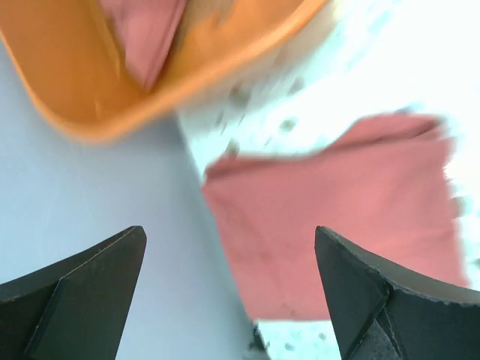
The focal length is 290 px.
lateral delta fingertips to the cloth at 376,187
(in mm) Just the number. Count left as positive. -156
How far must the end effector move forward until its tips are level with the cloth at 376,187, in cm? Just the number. 13.1
